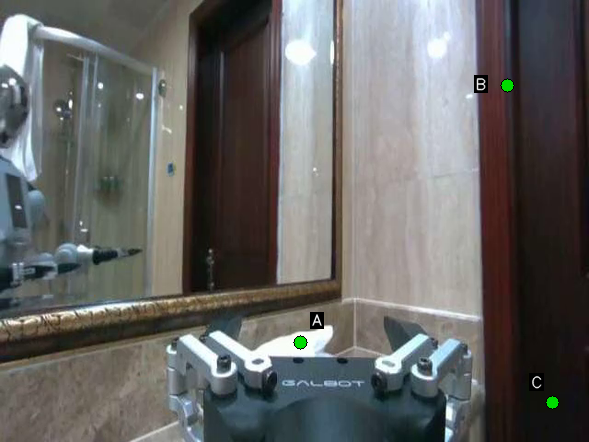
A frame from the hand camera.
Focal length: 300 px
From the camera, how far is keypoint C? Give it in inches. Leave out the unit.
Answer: 28.5
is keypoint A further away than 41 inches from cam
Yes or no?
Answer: no
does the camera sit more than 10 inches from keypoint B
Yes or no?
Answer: yes
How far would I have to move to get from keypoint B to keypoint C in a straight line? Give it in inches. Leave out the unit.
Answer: 22.9
